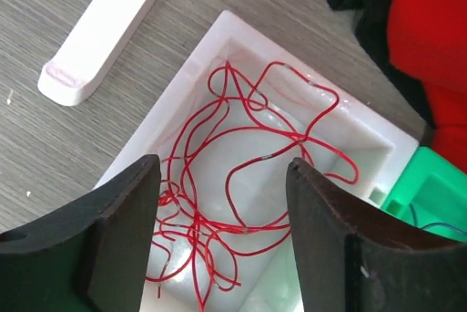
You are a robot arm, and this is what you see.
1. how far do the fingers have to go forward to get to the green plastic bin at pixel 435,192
Around 2.5 cm.
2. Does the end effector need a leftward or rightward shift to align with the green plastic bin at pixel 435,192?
Right.
